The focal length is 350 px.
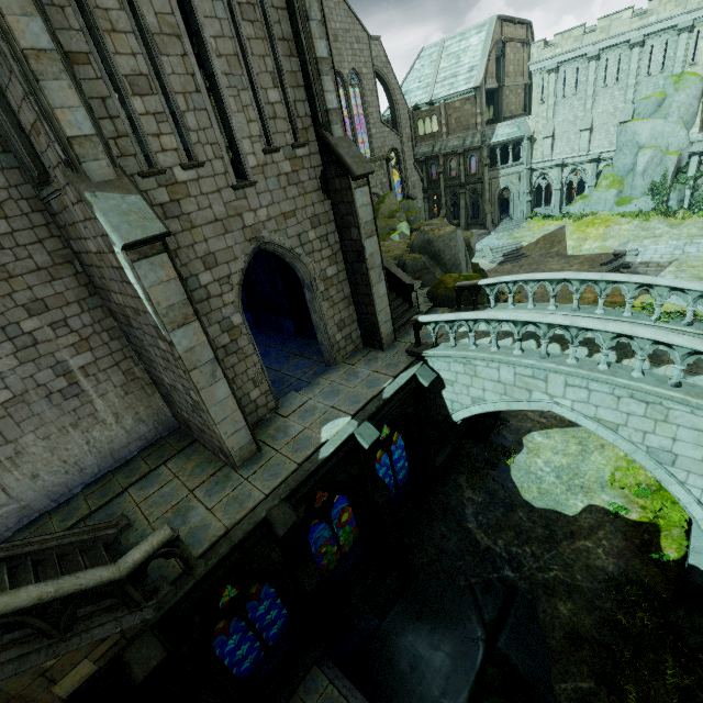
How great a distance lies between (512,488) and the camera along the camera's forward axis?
14.1 m

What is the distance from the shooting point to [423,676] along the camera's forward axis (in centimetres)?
1000

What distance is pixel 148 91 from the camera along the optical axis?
7352mm

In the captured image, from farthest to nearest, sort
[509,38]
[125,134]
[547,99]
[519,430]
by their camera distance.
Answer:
[509,38], [547,99], [519,430], [125,134]

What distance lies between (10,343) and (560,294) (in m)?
31.1

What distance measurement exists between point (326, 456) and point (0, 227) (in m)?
9.73

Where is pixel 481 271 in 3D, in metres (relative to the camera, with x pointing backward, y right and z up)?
(-22.44, 8.31, 5.08)

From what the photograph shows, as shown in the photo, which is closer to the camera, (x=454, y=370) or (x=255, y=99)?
(x=255, y=99)

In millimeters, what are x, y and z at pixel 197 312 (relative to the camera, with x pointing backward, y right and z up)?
(-7848, -3446, 871)

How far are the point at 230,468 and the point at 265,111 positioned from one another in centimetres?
955

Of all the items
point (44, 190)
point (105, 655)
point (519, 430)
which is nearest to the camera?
point (105, 655)

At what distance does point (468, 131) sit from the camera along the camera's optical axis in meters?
40.1

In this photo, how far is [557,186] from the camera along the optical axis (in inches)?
1526

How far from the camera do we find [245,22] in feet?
27.9

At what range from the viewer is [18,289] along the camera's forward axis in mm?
8781

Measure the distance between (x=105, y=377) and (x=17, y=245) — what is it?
12.7 ft

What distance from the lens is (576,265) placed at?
3052cm

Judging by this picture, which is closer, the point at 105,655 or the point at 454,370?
the point at 105,655

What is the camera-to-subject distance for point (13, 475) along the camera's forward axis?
9000 mm

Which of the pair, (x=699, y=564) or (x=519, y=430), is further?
(x=519, y=430)

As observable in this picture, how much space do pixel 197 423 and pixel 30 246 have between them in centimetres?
608

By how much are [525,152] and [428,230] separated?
98.3ft

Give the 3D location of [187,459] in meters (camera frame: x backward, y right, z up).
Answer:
(-10.25, -4.79, -3.16)
